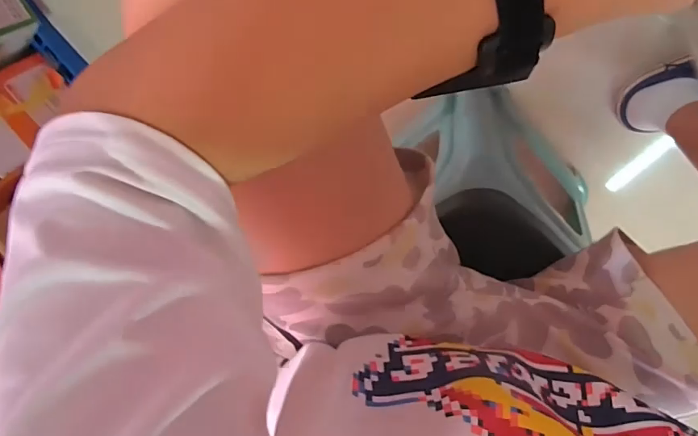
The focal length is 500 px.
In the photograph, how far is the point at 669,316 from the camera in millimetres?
352

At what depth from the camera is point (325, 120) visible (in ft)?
0.621

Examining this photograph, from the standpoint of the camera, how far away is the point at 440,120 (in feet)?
2.237

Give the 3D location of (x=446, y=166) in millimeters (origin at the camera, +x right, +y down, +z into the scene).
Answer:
(117, -61, 587)

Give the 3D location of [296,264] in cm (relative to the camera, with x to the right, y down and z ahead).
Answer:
(-3.2, 2.8, 30.1)

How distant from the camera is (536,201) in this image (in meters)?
0.552

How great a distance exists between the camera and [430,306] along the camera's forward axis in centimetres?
39.9

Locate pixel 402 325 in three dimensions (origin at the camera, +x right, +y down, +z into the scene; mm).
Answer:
(40, 84, 382)

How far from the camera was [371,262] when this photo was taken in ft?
1.112

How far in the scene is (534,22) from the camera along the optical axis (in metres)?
0.174

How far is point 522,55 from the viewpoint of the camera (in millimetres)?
191

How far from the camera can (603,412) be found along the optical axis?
27.3cm
